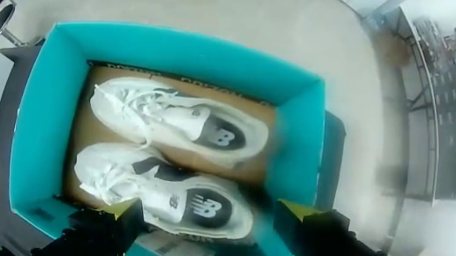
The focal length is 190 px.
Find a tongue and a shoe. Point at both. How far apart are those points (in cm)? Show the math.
Tongue: at (189, 119), depth ≈ 23.5 cm
Shoe: at (142, 109), depth ≈ 23.4 cm
Gap across the image ≈ 6.5 cm
Depth gap = 23.5 - 23.4 = 0.1 cm
Distance = √(gap across the image² + depth gap²) = √(6.5² + 0.1²) = 6.5 cm
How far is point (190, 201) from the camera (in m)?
0.273
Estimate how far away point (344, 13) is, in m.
1.545
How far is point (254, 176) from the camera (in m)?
0.337
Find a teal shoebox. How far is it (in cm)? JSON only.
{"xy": [206, 59], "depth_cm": 24.1}
